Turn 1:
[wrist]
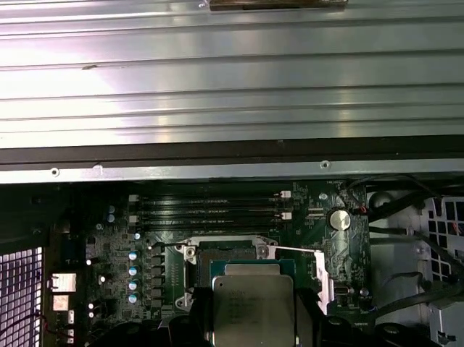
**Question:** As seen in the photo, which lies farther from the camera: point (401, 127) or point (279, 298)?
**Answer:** point (401, 127)

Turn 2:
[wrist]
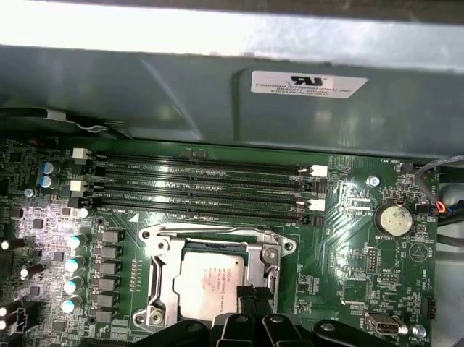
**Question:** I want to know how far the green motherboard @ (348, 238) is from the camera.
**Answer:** 187 millimetres

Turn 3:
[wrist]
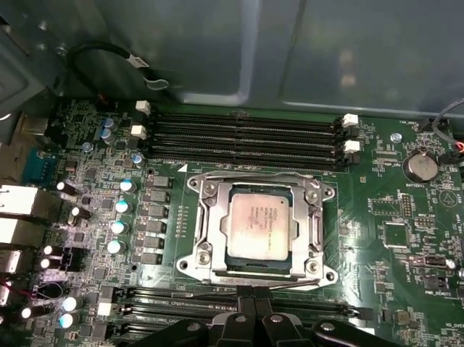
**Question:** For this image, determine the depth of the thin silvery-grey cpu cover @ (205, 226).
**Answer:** 188 millimetres

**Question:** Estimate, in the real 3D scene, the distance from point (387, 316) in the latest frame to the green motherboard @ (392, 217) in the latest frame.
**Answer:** 63 millimetres

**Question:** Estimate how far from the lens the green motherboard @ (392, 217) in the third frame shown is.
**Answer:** 195 millimetres

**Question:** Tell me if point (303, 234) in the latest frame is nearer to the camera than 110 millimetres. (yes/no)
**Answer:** no

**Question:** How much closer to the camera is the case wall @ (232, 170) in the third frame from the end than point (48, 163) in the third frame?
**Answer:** 60 millimetres

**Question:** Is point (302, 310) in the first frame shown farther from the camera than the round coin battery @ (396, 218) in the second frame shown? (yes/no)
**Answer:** no

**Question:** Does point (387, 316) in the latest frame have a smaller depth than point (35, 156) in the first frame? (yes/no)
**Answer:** no

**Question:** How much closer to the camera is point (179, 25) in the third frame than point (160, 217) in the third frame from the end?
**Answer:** 134 millimetres

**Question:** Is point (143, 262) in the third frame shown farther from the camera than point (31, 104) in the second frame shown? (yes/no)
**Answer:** yes

